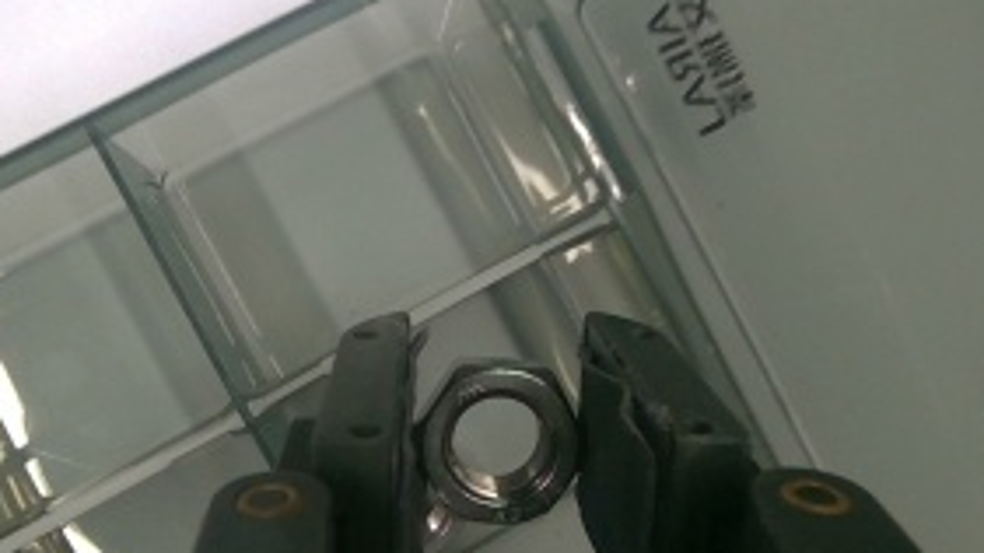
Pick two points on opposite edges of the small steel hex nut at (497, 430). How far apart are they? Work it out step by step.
Real size ≈ 1.9 cm
Endpoints: (497, 362), (497, 523)
Apparent size = 523 - 362 = 161 px
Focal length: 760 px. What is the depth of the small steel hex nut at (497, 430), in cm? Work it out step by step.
Depth = focal length * real size / apparent size = 760 * 1.9 / 161 = 9.0 cm
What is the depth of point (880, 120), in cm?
15.5
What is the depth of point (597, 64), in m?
0.142
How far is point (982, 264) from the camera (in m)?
0.159
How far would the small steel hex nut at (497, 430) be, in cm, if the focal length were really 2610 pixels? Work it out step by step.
Depth = focal length * real size / apparent size = 2610 * 1.9 / 161 = 30.8 cm
